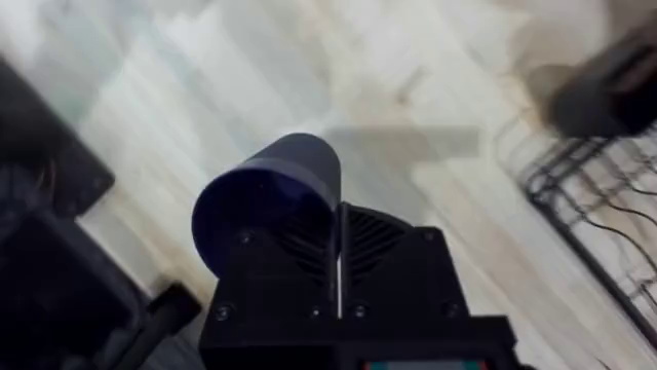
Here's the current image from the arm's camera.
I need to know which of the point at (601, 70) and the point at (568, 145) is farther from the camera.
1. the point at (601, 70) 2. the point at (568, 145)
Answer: 2
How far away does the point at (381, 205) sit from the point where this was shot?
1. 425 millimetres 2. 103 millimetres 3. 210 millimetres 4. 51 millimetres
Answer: 1
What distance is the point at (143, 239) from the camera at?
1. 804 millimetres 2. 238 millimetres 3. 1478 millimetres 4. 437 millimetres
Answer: 4
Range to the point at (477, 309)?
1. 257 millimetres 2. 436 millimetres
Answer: 2
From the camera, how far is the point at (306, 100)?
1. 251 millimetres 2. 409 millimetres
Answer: 2
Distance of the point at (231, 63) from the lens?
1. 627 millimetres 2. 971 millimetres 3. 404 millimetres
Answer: 3
